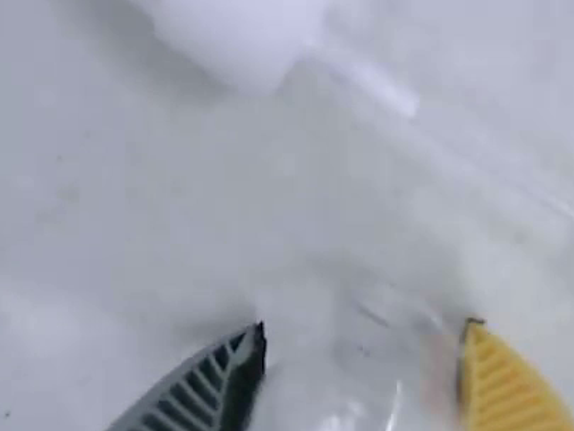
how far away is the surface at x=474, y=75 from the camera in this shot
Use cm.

About 11.6 cm

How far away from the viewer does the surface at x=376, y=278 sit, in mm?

About 134 mm

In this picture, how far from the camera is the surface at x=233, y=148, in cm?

About 12.5 cm

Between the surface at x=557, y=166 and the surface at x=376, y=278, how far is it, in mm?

About 42 mm

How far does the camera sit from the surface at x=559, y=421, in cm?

About 9.7 cm

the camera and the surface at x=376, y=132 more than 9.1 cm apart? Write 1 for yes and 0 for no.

1

